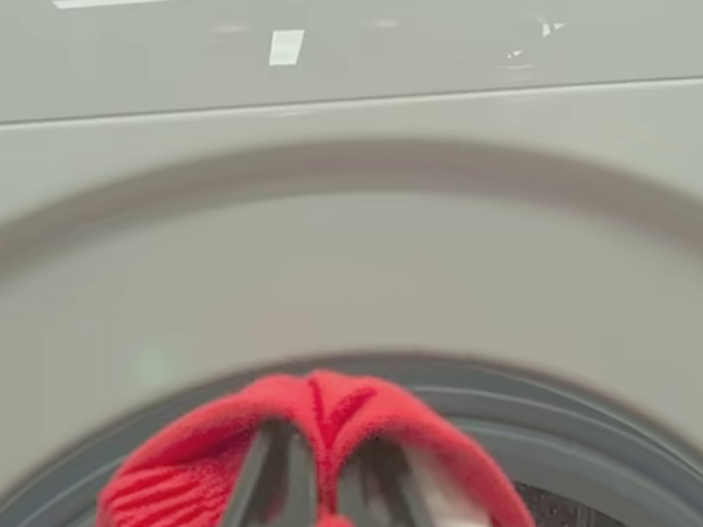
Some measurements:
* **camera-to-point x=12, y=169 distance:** 188 mm.
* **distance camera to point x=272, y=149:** 197 mm.
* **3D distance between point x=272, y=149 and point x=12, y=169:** 61 mm.
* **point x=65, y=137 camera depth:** 190 mm.
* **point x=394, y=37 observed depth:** 207 mm.
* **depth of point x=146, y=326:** 197 mm.
